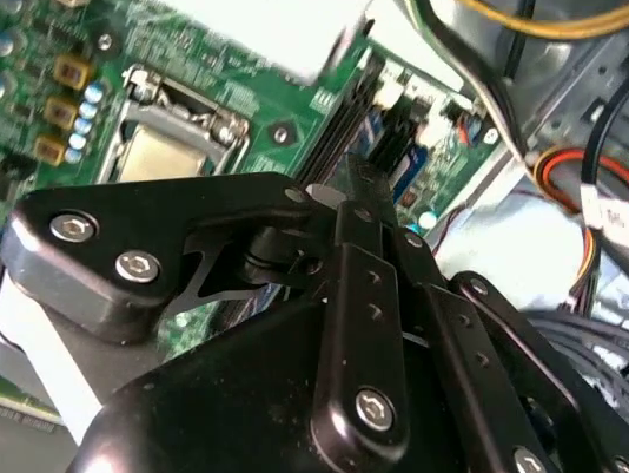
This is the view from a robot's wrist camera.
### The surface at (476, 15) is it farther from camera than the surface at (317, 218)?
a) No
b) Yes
b

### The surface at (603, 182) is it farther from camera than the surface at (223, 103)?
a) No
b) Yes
a

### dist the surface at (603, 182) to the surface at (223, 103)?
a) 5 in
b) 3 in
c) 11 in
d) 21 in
a

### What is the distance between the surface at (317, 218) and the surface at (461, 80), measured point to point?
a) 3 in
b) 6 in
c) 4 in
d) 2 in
c

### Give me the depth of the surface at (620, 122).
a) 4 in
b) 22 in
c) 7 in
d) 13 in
c

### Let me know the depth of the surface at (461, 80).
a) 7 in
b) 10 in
a

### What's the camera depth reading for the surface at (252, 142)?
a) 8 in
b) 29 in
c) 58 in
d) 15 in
a

